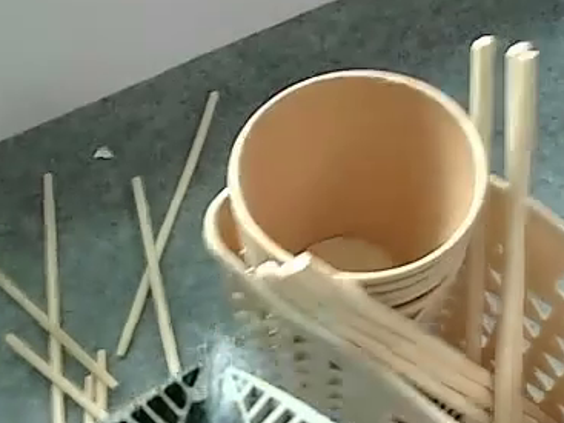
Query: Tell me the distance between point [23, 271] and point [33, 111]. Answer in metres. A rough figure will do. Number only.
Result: 0.12
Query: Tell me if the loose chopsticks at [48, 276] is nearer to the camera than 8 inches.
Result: No.
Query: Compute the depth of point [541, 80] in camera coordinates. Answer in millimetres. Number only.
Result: 454
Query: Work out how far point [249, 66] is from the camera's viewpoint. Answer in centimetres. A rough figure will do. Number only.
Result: 48
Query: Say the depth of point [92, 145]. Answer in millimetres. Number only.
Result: 453
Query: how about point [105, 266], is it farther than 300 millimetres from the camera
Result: Yes.
